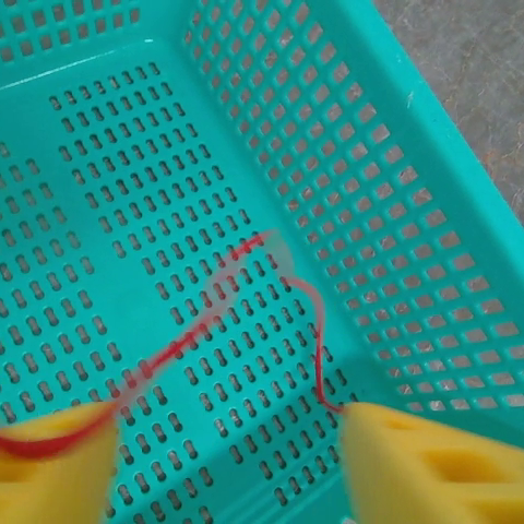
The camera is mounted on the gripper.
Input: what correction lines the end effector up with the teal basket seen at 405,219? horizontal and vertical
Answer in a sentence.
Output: The lateral and vertical move bringing the gripper in line with the teal basket seen at 405,219 is 7.7 centimetres right and 0.7 centimetres up.
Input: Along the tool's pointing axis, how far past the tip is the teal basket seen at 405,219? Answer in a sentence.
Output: The forward offset of the teal basket seen at 405,219 from the gripper's fingertips along the tool axis is 10.9 centimetres.
